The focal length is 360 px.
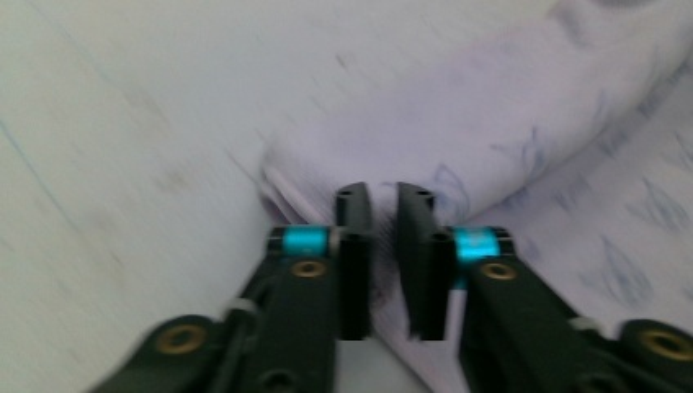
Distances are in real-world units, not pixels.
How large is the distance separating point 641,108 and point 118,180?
0.992 ft

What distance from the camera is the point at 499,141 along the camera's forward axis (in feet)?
0.549

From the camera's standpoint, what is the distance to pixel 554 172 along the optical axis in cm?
18.6

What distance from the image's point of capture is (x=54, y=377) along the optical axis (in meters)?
0.115

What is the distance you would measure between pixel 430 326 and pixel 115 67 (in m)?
0.222

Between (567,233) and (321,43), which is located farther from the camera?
(321,43)

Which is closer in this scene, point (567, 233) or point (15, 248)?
point (15, 248)

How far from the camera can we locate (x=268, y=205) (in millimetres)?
159

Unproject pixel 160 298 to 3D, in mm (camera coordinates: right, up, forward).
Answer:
(-70, -38, 132)

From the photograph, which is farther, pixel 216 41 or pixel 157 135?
pixel 216 41

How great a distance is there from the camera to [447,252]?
0.262 ft

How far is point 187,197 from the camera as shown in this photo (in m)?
0.158

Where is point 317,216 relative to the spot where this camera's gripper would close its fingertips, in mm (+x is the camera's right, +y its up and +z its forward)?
(-21, 0, 21)

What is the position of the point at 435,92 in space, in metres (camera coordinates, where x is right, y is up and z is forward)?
(0.048, 0.056, 0.191)

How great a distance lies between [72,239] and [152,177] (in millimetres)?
40

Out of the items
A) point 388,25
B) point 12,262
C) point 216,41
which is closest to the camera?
point 12,262

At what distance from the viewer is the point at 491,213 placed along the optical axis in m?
0.168

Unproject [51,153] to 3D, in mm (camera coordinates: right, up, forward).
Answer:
(-139, 21, 166)

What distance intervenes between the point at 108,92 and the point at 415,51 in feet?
0.610

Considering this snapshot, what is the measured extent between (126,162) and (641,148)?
0.909 ft

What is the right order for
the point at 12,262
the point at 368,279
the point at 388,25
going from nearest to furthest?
1. the point at 368,279
2. the point at 12,262
3. the point at 388,25

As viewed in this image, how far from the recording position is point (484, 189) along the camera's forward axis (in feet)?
0.502

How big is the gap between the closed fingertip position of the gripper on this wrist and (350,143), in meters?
0.065

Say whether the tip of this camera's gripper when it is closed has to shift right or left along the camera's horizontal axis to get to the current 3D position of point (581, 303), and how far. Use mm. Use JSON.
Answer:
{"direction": "right", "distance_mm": 87}

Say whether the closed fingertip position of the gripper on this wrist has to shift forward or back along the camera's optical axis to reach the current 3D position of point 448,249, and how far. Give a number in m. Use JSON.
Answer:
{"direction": "back", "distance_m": 0.034}

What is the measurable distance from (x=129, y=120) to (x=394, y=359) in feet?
0.560

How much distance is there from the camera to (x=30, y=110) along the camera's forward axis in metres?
0.180
